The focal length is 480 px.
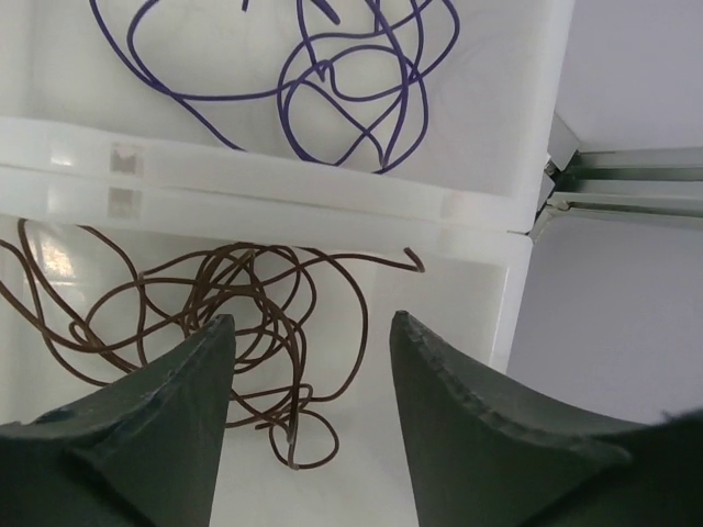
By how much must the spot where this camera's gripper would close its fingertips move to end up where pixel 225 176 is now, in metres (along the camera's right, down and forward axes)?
(-0.019, -0.041, -0.032)

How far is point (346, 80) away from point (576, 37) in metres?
0.114

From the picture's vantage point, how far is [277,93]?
19.1 centimetres

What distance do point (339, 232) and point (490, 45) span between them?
0.308 ft

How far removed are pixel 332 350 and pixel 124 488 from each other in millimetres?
163

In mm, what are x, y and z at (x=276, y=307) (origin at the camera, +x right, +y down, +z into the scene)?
(-33, 19, 206)

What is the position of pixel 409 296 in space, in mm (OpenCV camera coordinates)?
(24, 14, 205)

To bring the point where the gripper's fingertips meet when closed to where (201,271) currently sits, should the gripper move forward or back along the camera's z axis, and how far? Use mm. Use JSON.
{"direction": "forward", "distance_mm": 39}

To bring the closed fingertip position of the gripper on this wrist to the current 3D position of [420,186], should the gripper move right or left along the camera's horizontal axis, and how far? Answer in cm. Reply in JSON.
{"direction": "right", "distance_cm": 3.2}

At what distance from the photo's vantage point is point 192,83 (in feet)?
0.579

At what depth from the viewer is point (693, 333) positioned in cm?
23.4

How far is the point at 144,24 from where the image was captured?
0.166 metres

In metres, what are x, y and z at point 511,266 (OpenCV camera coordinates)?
(0.052, 0.001, 0.160)

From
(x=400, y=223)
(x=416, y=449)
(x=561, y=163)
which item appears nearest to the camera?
(x=416, y=449)

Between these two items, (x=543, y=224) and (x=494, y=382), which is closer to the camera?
(x=494, y=382)

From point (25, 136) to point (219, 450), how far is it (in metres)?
0.089

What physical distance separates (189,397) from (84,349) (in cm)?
10.3

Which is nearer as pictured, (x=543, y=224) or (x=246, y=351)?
(x=246, y=351)

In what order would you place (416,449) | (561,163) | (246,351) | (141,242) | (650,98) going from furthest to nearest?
1. (561,163)
2. (650,98)
3. (246,351)
4. (141,242)
5. (416,449)

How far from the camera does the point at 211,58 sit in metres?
0.178

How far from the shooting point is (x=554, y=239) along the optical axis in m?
0.314

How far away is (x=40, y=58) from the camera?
152 mm

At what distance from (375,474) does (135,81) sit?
0.202 metres

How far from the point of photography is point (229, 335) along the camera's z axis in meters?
0.138

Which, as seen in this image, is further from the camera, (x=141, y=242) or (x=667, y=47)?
(x=667, y=47)

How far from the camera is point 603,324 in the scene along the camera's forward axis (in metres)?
0.267

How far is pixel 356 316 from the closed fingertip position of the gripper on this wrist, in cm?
7.8
